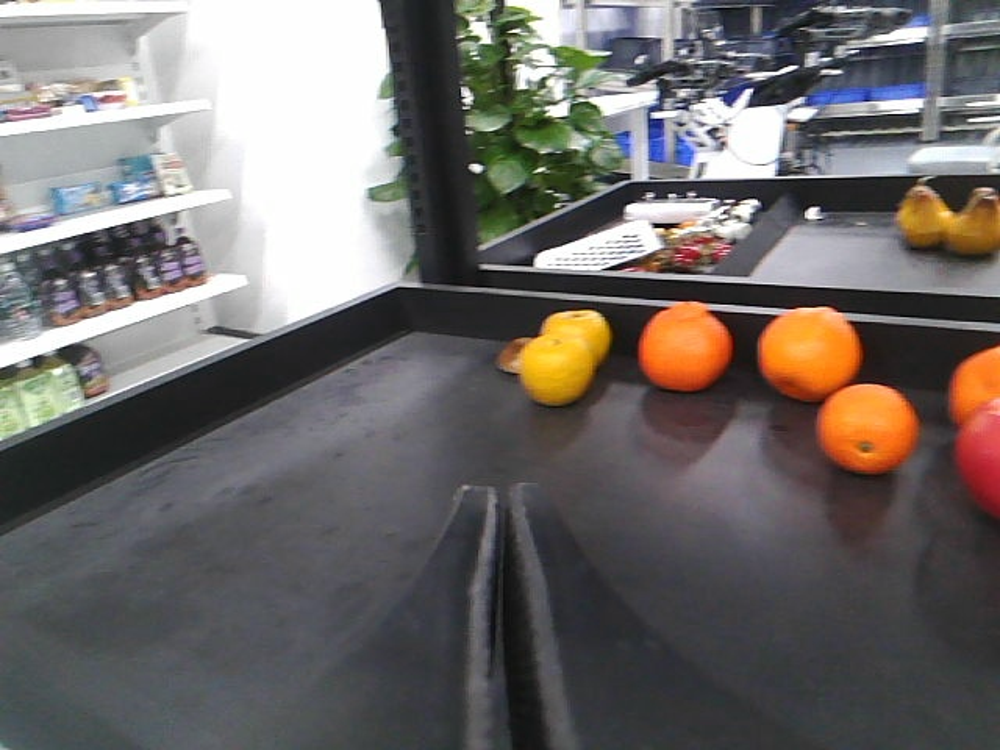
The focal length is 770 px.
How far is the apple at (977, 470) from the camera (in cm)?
57.1
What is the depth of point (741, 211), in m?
1.524
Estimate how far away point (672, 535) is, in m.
0.607
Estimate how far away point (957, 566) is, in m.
0.540
